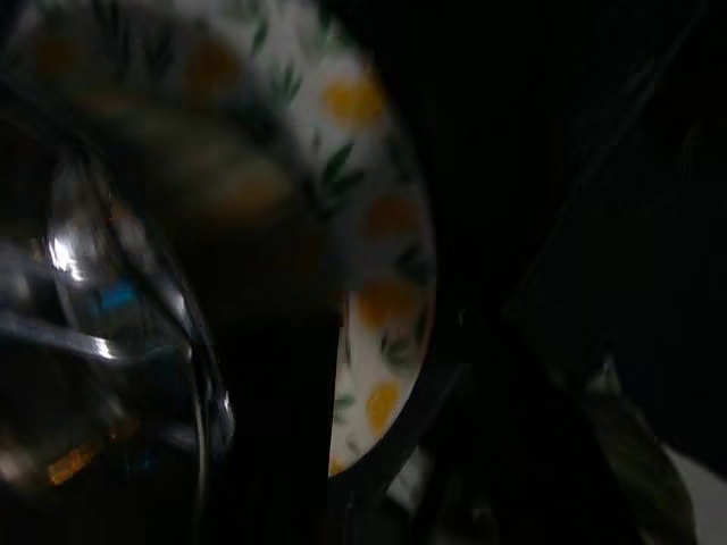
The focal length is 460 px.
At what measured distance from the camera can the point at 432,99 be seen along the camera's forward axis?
11.5 cm

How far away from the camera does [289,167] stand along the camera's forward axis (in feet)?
0.362

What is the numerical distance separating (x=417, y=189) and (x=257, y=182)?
3.8 cm

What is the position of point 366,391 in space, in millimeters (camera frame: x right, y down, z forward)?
(0, 34, 129)

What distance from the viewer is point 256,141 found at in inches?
4.31

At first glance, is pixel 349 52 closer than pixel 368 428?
Yes

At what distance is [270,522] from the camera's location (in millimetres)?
62

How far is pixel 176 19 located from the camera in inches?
4.19

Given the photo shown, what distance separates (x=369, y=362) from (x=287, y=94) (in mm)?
71

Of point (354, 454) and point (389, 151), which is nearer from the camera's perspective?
point (389, 151)

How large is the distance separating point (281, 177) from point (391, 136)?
0.028 meters

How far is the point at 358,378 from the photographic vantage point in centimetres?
12.7

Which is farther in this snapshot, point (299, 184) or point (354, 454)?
point (354, 454)

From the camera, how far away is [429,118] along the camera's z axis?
11.7cm

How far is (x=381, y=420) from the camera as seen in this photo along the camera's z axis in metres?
0.135

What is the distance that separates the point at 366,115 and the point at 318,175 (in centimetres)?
1.8

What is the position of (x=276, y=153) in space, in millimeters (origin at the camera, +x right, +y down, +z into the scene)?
(-22, -28, 110)

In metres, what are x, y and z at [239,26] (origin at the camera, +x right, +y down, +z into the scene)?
(-0.030, -0.058, 0.109)

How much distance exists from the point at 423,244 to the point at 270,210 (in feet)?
0.123

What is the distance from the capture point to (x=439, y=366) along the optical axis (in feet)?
0.447

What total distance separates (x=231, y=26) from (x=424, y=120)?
0.052m
